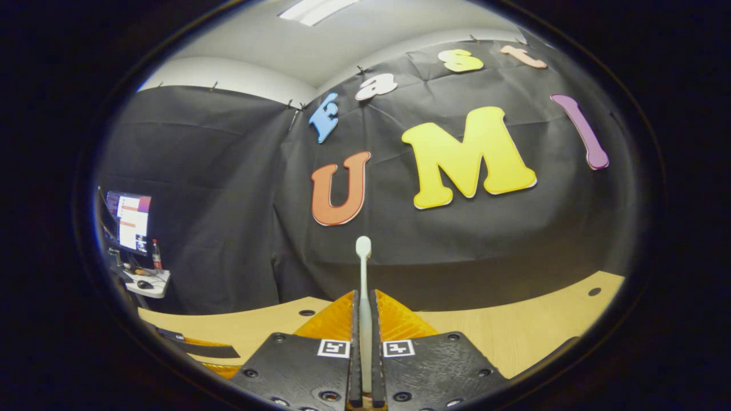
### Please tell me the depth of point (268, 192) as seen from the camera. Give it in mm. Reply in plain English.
Point (268, 192) sits about 979 millimeters away.

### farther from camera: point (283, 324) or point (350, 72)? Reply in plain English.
The farther one is point (350, 72).

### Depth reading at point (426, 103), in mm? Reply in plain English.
It's 547 millimeters away.

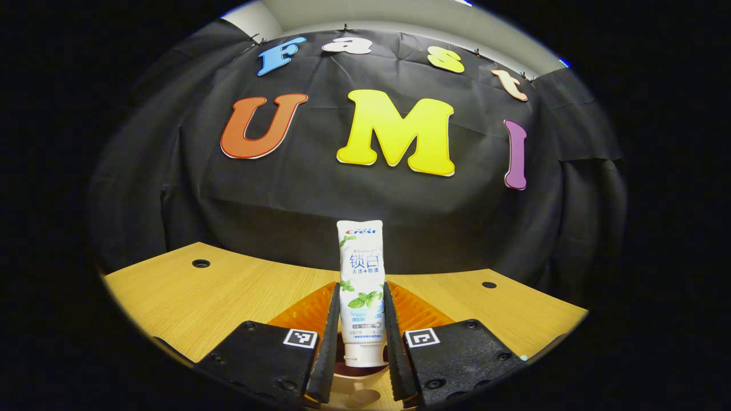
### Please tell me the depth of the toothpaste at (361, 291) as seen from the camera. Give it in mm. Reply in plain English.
The toothpaste at (361, 291) sits about 114 millimeters away.

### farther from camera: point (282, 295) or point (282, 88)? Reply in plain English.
The farther one is point (282, 88).

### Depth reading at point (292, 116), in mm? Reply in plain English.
It's 483 millimeters away.

